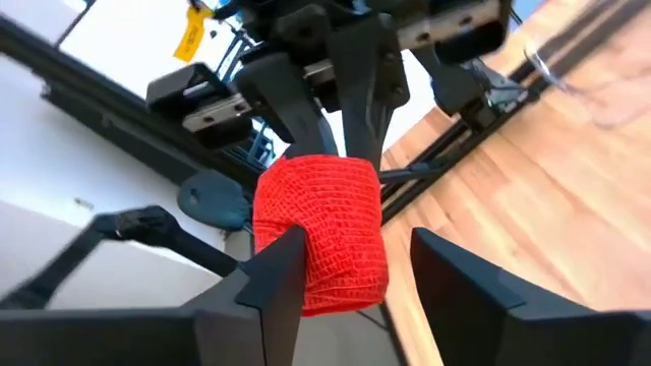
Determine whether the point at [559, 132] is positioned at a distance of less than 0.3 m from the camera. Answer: Nope
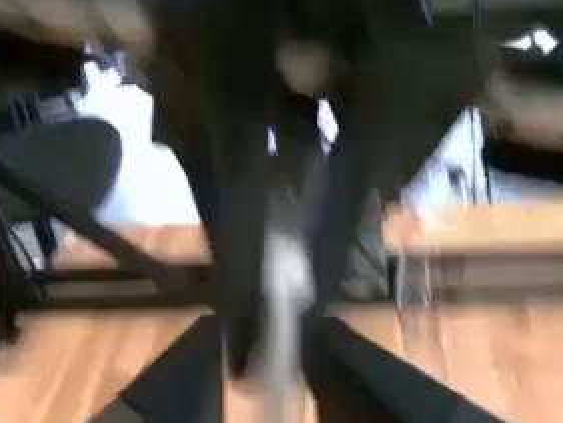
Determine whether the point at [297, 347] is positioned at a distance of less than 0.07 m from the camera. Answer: Nope
